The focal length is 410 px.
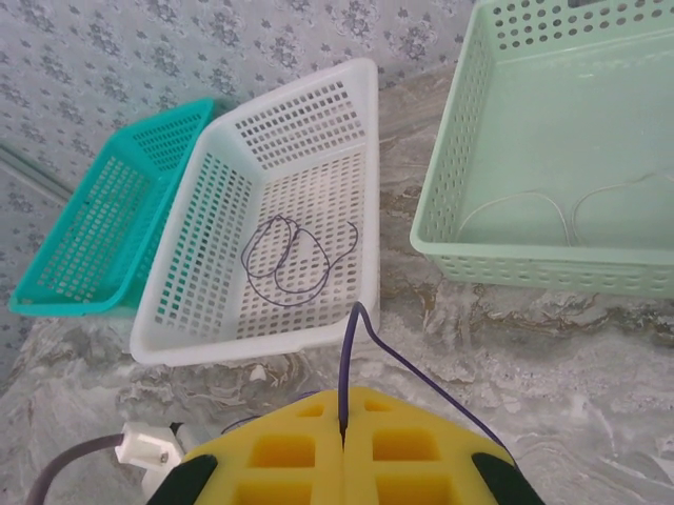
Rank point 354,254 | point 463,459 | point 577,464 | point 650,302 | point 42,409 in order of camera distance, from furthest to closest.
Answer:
1. point 42,409
2. point 354,254
3. point 650,302
4. point 577,464
5. point 463,459

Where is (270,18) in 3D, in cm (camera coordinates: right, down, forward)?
(-9.2, -31.8, 55.2)

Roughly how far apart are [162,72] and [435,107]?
421mm

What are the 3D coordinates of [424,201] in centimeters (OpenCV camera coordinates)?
(7.4, -4.4, 35.4)

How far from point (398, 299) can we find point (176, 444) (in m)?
0.238

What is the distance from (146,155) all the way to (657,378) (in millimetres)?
778

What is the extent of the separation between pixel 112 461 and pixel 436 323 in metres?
0.411

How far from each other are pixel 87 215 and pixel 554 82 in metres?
0.697

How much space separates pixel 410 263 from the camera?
0.429 m

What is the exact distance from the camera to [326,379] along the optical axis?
404 millimetres

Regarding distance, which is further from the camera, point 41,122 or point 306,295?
point 41,122

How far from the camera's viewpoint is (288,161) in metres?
0.588

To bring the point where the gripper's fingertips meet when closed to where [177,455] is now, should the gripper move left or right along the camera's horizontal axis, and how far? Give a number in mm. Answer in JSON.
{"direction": "left", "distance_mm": 100}

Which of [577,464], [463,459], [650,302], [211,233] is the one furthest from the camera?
[211,233]

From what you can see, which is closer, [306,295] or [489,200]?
[489,200]

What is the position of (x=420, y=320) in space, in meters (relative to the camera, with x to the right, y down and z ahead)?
(0.078, 0.064, 0.391)

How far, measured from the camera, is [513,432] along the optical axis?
309mm

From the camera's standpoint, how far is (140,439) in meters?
0.254

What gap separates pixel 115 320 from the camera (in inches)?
24.32

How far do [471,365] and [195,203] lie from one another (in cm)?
37.0

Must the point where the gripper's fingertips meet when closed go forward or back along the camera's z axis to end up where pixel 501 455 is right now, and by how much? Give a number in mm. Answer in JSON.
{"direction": "back", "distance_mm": 31}

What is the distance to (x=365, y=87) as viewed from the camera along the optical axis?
479 millimetres

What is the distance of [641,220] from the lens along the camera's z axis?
0.341 metres

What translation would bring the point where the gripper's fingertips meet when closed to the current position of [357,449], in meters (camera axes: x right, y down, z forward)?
(0.002, -0.004, -0.029)

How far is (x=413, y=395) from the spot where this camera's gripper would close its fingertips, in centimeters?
28.7

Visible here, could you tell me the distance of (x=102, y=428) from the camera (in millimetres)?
513

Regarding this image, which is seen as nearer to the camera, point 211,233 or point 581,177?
point 581,177
